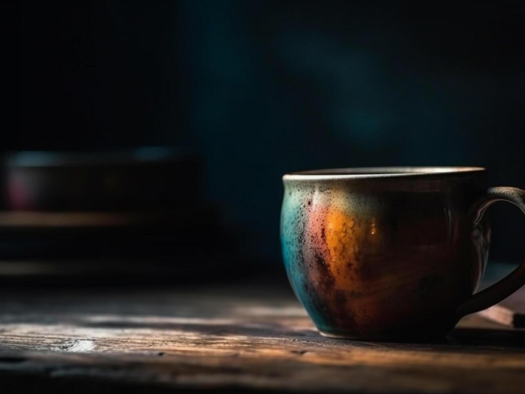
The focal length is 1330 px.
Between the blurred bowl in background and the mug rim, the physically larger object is the blurred bowl in background.
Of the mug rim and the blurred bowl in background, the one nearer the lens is the mug rim.
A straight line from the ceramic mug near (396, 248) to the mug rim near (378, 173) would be 3.2 in long.
